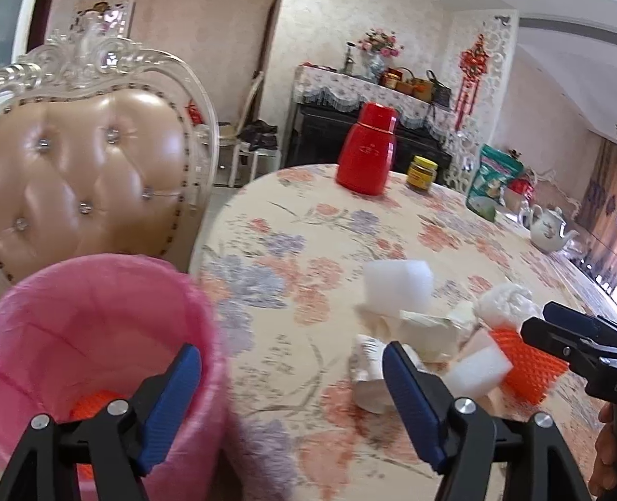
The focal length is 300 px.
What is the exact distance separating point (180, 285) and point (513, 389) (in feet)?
1.296

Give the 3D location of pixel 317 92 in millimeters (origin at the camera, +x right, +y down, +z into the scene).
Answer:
(86, -1310, 2225)

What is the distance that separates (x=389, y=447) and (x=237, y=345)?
165 mm

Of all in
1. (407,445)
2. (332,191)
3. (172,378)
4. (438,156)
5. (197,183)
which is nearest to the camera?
(172,378)

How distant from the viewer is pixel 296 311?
0.322 metres

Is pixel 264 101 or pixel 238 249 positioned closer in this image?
pixel 238 249

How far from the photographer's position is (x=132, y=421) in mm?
63

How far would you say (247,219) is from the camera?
485 millimetres

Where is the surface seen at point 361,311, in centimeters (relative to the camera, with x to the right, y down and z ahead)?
(6.4, 7.2, 34.8)

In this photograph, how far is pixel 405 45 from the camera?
237.2 cm

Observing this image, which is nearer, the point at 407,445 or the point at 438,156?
the point at 407,445

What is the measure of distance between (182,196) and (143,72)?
0.866 ft

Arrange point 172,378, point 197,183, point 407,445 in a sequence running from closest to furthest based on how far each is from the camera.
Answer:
point 172,378, point 407,445, point 197,183

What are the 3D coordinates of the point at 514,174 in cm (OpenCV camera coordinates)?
(70.2, -27.1, 81.4)

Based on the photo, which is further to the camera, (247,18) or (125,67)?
(247,18)

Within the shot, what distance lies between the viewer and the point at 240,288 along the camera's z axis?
333mm

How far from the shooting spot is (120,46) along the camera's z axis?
0.362 meters

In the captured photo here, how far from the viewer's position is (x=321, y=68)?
2171 mm

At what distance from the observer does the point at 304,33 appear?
2.202 meters

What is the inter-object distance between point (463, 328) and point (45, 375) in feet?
1.640

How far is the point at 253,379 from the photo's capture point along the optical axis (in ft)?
0.770

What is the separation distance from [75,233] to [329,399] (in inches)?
18.06

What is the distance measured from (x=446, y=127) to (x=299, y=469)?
3137 mm
